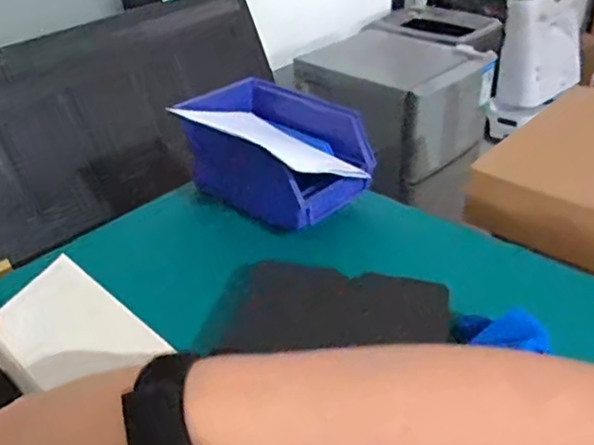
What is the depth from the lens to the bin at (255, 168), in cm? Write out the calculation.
Edge pixels: (192, 153), (373, 153)
Real size parallel to the image plane ≈ 23.4 cm
Apparent size = 373 - 192 = 181 px
Focal length ≈ 610 px
Distance from the camera = focal length · real size / apparent size = 610 · 23.4 / 181 = 78.9 cm
